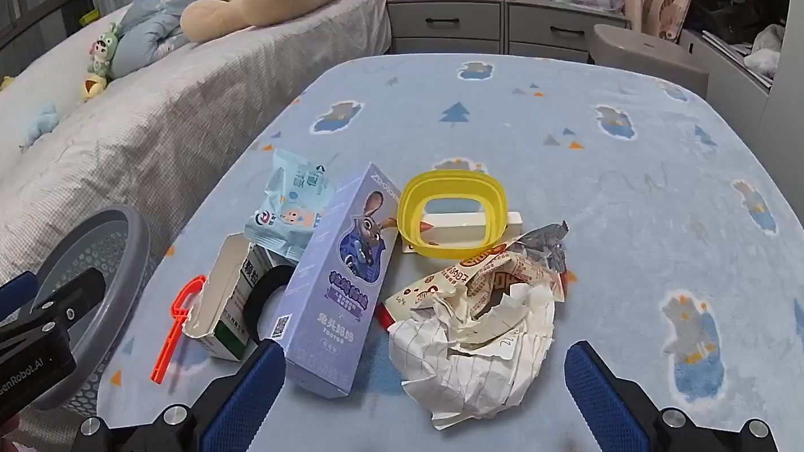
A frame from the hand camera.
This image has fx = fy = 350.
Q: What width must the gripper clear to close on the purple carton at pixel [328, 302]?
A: about 0.051 meters
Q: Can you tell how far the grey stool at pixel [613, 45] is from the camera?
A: about 0.575 meters
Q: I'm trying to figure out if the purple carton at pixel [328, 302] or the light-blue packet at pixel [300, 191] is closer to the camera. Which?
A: the purple carton
